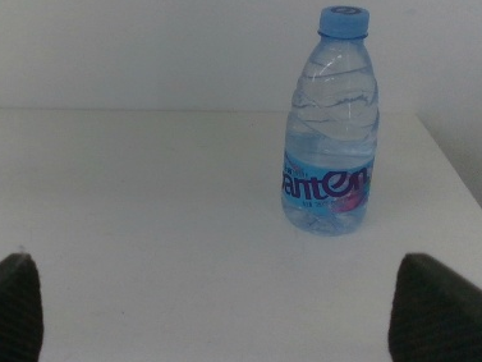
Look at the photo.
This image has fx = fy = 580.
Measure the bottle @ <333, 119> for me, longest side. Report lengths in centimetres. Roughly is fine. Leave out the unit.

17

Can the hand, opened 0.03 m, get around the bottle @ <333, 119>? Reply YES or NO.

NO

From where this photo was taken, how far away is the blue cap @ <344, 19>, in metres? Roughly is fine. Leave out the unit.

0.38

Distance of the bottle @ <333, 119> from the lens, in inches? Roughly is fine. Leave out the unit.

16

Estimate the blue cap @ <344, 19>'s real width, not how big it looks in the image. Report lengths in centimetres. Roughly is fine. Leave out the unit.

3

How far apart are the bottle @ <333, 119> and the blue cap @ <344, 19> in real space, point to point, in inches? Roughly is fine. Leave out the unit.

3

